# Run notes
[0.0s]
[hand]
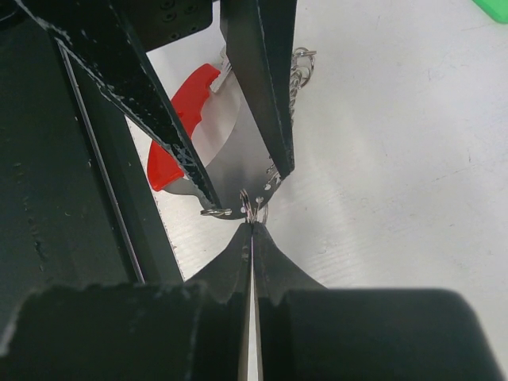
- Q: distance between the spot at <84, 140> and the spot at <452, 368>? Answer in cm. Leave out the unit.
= 27.4
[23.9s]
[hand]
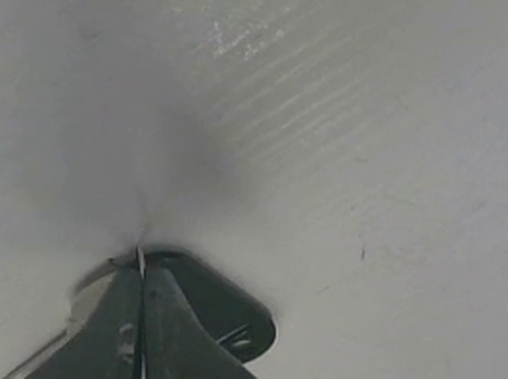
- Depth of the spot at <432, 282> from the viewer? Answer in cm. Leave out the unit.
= 19.3
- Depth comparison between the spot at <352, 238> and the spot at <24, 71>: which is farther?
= spot at <352, 238>
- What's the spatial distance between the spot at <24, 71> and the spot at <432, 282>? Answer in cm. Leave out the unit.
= 11.7
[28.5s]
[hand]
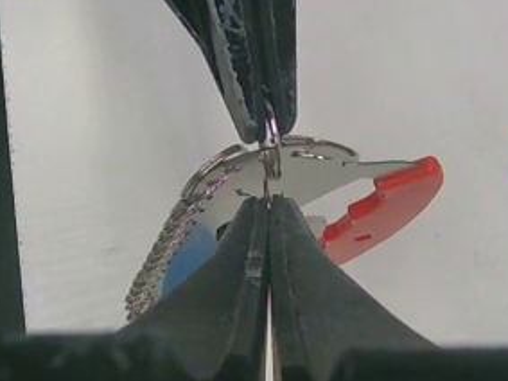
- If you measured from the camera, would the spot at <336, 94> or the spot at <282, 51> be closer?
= spot at <282, 51>
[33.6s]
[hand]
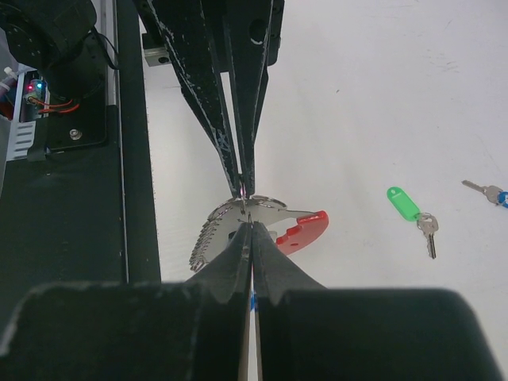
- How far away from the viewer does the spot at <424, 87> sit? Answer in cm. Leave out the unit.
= 46.3
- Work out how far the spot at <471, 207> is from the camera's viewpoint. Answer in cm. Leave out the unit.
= 37.9
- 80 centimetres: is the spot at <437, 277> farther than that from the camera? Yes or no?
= No.
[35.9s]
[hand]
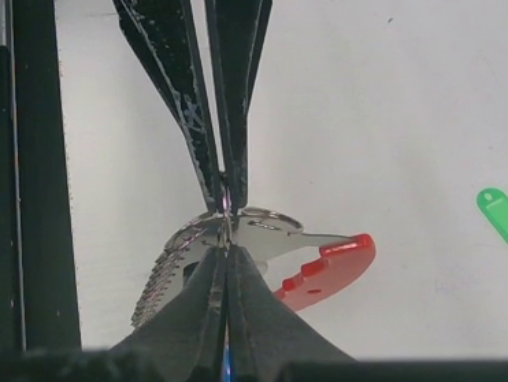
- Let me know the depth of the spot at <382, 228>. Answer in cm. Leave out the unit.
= 36.3
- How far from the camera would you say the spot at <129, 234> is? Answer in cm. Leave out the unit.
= 34.7
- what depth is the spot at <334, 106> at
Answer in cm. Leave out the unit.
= 40.6
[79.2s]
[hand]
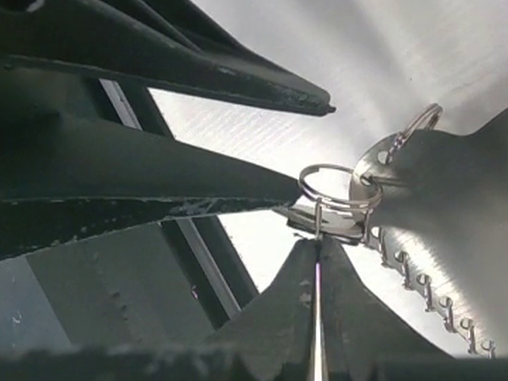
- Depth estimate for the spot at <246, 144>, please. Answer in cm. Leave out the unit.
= 23.6
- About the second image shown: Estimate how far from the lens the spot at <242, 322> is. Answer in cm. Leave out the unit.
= 17.7
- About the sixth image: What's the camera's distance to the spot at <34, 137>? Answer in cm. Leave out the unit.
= 14.8
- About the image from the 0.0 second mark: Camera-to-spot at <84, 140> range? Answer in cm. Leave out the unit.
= 24.6
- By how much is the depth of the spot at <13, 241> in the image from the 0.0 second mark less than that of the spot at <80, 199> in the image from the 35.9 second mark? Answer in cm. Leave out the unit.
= 11.5
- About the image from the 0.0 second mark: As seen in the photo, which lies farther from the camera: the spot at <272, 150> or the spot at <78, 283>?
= spot at <78, 283>
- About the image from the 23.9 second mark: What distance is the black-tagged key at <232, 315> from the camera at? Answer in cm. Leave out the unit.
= 17.5
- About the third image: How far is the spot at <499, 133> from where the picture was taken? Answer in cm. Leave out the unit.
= 39.6
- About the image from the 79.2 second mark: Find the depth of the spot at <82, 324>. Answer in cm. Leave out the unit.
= 34.9
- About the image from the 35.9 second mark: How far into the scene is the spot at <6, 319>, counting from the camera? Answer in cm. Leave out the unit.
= 31.2
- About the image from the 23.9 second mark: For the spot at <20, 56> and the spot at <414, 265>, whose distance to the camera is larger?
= spot at <414, 265>
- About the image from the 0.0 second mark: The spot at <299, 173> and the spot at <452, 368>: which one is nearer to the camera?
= spot at <452, 368>
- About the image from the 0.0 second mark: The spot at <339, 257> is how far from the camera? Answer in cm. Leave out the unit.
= 22.0
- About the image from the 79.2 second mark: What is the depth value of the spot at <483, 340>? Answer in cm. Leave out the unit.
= 17.7
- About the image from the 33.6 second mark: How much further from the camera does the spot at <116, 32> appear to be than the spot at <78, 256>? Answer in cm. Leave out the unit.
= 16.3
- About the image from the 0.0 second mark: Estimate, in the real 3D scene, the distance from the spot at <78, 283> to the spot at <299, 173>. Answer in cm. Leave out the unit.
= 18.6
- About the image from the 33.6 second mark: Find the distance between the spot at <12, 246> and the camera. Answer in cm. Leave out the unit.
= 31.8
